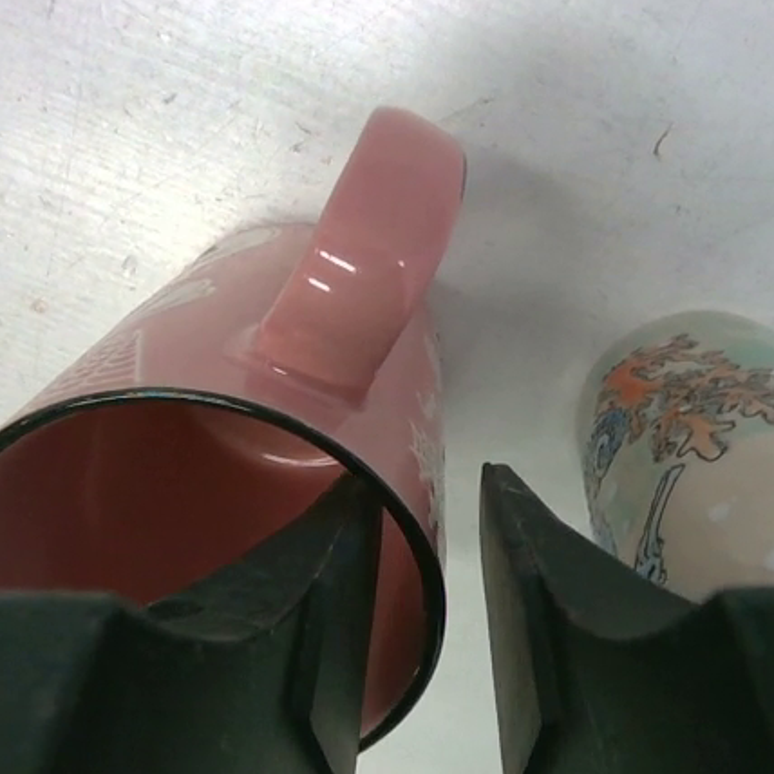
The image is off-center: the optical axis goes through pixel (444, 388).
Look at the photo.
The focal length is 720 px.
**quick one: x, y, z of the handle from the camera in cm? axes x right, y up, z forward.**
(-1.5, 1.1, 10.5)

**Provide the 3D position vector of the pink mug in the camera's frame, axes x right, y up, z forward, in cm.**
(-2.6, 0.2, 11.1)

